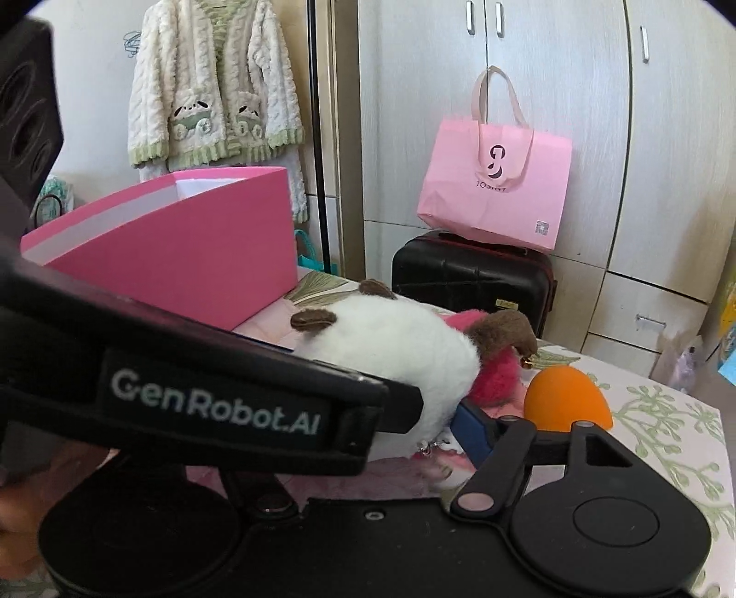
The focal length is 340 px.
From the camera's point of view, which is nearer: the orange egg at (x=568, y=399) or the spot at pixel (x=643, y=306)?
The orange egg at (x=568, y=399) is closest.
Would you say the fleecy jacket at (x=211, y=87) or the spot at pixel (x=175, y=473) is farther from the camera?
The fleecy jacket at (x=211, y=87), it's more distant.
How much depth separates the pink box at (x=183, y=248) from the spot at pixel (x=276, y=171) in metres?
The gap is 0.050 m.
how far away is the spot at pixel (x=176, y=70) from the camera in this shot
Use metres.
The depth is 0.629 m.
Give me the depth of the spot at pixel (x=351, y=326). Use metres.
It's about 0.118 m away.
What distance is the spot at pixel (x=618, y=462) from the camera at in metres?
It's roughly 0.069 m from the lens.
Please report the distance between the lens and the spot at pixel (x=412, y=377). Use metres.
I'd estimate 0.115 m.
The orange egg at (x=568, y=399) is how far from the fleecy jacket at (x=211, y=87) in metres?
The distance is about 1.069 m.
